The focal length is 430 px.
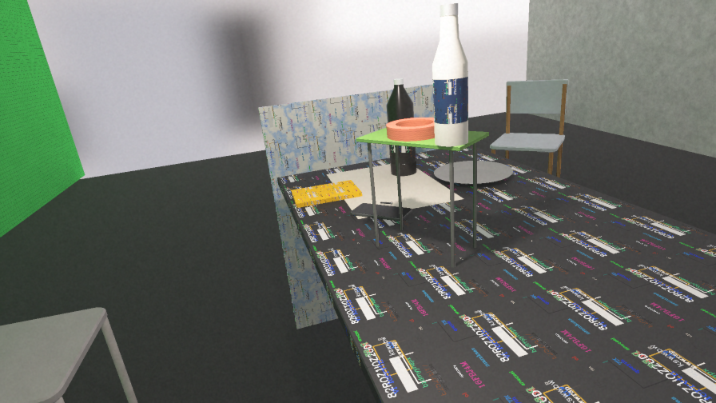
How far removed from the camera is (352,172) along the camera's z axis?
5.053 feet

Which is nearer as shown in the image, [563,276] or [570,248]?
[563,276]

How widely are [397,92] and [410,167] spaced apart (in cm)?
24.8

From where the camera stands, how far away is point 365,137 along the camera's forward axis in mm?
892

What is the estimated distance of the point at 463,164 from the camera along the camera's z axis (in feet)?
4.792

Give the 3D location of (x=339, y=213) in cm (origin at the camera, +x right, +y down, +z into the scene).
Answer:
(-5.2, 3.4, 118.3)

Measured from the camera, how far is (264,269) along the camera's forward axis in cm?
261.7

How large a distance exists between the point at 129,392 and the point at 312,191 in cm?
105.8

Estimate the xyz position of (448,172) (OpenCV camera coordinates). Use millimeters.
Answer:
(298, -96, 1411)

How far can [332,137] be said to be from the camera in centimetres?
179.0

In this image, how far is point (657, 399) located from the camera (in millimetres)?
523

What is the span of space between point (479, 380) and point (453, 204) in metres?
0.331

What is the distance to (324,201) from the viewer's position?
1.270 meters

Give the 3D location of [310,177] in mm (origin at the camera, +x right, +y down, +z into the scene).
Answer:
(-169, -84, 1527)

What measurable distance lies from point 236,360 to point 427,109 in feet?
4.508

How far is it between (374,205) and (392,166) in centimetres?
53.3

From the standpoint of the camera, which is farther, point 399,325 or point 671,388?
point 399,325

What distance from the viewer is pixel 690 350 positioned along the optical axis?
1.943 feet

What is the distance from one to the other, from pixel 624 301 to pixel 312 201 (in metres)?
0.814

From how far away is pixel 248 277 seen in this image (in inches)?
99.80

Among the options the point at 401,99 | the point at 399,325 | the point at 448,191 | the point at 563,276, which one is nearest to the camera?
the point at 399,325

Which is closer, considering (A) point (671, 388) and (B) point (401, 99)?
(A) point (671, 388)

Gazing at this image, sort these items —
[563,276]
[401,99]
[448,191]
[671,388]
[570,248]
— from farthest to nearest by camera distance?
[401,99]
[448,191]
[570,248]
[563,276]
[671,388]
